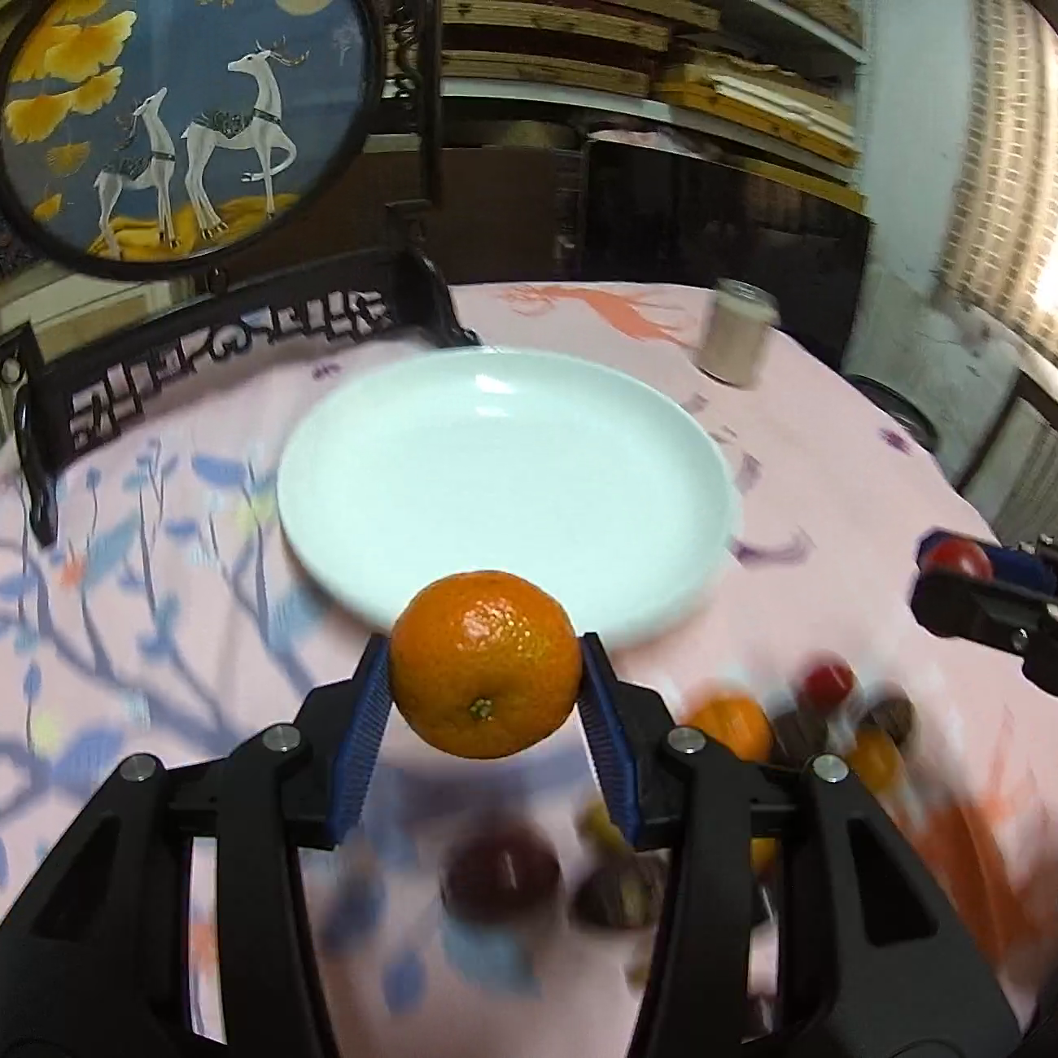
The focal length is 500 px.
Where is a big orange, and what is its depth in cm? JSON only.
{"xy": [483, 648], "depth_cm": 10.0}
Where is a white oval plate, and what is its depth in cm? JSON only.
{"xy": [547, 468], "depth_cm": 31.1}
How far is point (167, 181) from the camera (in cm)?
23.5
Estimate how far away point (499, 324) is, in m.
0.48
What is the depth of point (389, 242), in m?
0.39
